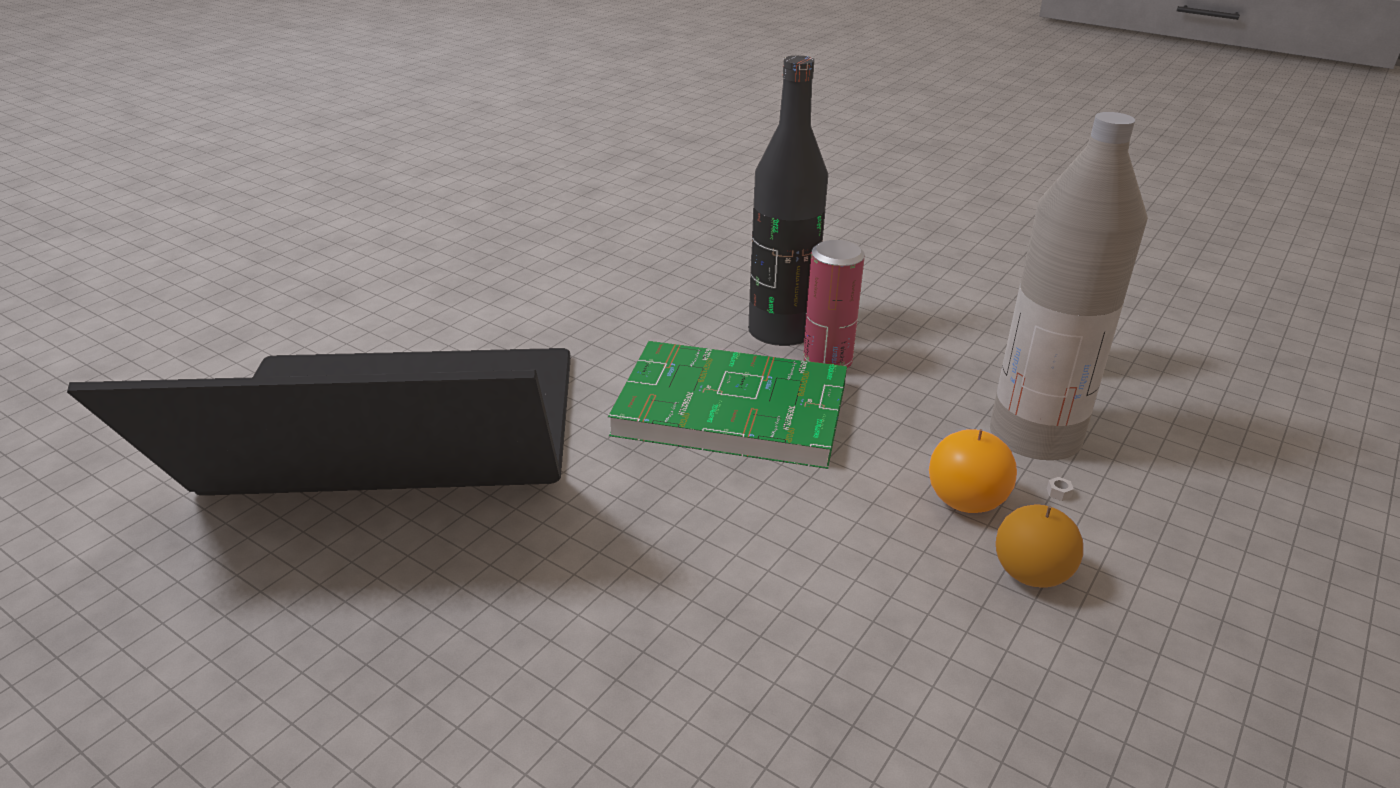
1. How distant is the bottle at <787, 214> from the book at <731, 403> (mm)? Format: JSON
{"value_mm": 206}
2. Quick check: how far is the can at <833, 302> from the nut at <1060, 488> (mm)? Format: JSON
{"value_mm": 280}
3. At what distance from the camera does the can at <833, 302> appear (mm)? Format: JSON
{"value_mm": 983}
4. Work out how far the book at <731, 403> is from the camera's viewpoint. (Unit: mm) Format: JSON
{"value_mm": 947}
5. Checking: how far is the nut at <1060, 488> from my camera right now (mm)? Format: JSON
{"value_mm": 879}
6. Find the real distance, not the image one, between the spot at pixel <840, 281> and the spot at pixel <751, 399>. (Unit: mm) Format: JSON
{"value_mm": 148}
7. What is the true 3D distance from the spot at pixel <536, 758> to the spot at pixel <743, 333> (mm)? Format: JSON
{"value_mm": 575}
